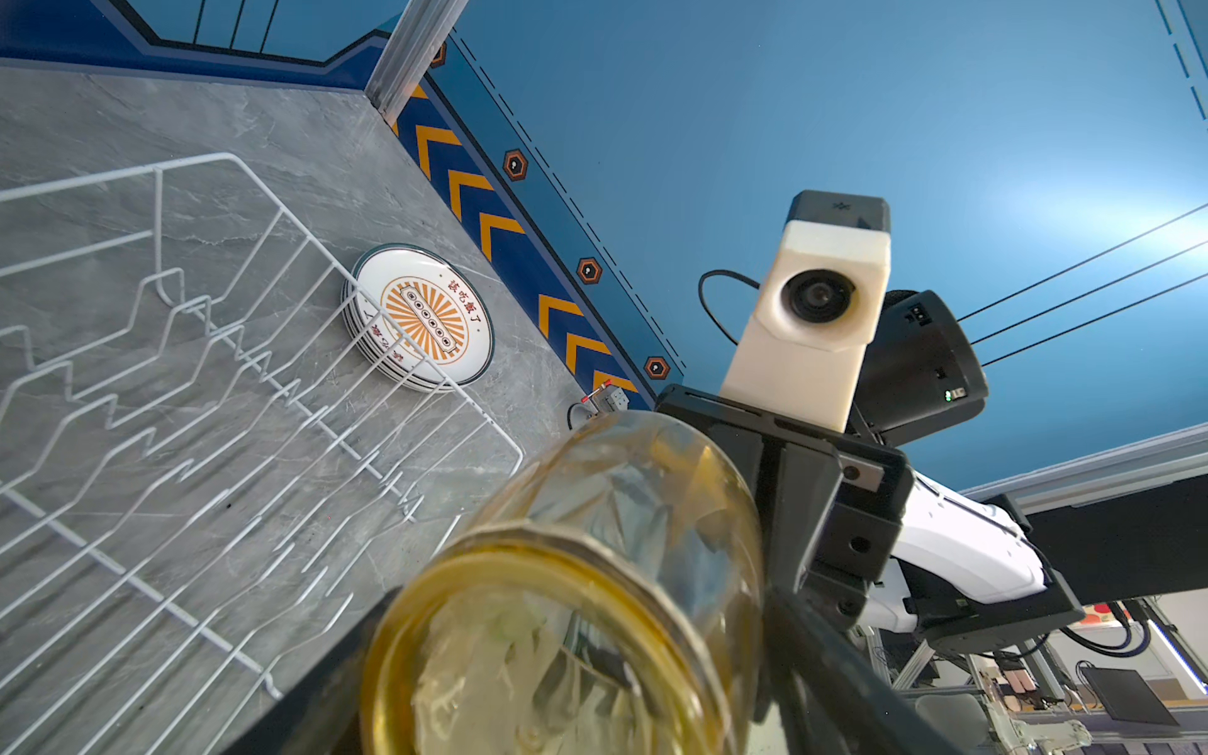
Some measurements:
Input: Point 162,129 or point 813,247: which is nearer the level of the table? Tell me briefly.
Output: It's point 162,129.
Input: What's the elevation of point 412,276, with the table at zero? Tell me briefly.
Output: It's 31 millimetres up.
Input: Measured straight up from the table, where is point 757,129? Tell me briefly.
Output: Its height is 408 millimetres.
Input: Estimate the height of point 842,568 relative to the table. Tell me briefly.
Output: It's 365 millimetres up.
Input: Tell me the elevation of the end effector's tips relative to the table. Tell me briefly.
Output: The tips are 343 millimetres up.
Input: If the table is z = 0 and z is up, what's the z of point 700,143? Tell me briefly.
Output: Its height is 344 millimetres.
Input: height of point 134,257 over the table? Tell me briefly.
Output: It's 0 millimetres up.
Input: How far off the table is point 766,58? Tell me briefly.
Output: Its height is 452 millimetres.
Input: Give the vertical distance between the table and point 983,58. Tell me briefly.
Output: It's 614 millimetres up.
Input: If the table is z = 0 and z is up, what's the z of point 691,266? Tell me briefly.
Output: Its height is 246 millimetres.
